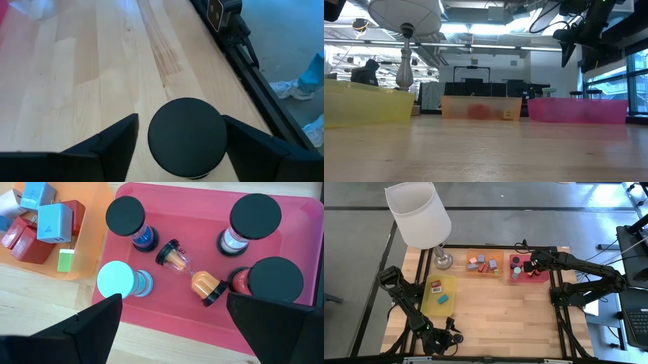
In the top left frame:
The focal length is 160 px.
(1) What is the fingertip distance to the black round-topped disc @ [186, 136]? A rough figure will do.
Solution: 2 centimeters
